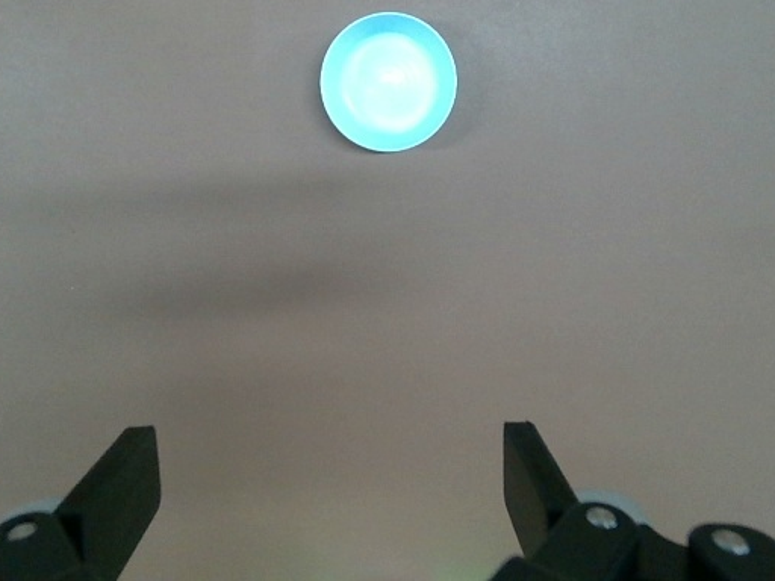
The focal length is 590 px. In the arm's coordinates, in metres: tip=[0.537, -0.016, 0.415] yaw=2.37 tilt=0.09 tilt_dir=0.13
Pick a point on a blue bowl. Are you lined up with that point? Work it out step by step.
Blue bowl: at (388, 80)
Going straight down, the gripper lands at: (379, 200)
Error right in the picture ≈ 0.009 m
Error up in the picture ≈ 0.114 m
Picture right, in the arm's axes = (cos(yaw), sin(yaw)) = (cos(2.37), sin(2.37)) = (-0.717, 0.697)
Picture up, in the arm's axes = (-sin(yaw), cos(yaw)) = (-0.697, -0.717)
Move = error right × picture right + error up × picture up = 0.009 × (-0.717, 0.697) + 0.114 × (-0.697, -0.717) = (-0.086, -0.075) m
Goal = tip + move = (0.537, -0.016) + (-0.086, -0.075) = (0.451, -0.091) m
Distance to move = √((-0.086)² + (-0.075)²) = 0.114 m
Lined up (within 0.02 m)? 0.114 ≥ 0.02, so no
